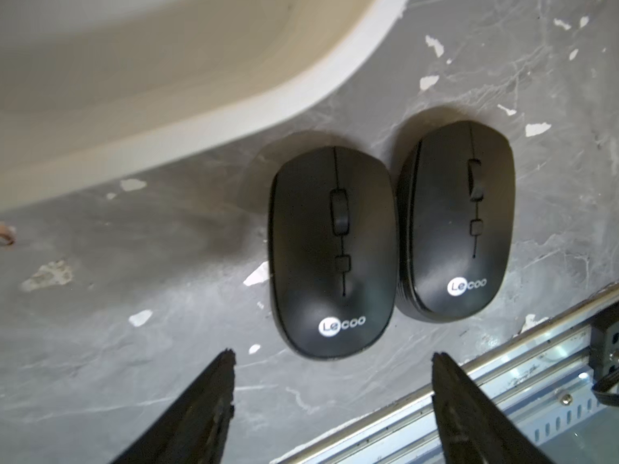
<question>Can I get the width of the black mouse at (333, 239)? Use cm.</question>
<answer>About 5.5 cm.</answer>
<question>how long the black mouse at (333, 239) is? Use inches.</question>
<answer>My estimate is 3.4 in.</answer>
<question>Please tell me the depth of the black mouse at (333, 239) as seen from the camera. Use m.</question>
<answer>I'd say 0.107 m.</answer>
